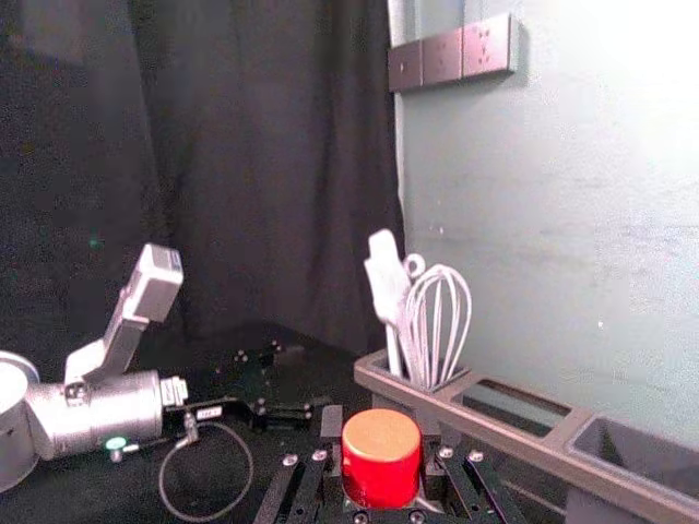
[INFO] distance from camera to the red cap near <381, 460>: 130mm
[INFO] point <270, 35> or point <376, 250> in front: point <376, 250>
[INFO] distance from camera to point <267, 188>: 852mm
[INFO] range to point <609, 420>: 252mm
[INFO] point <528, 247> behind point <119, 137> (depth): 109mm
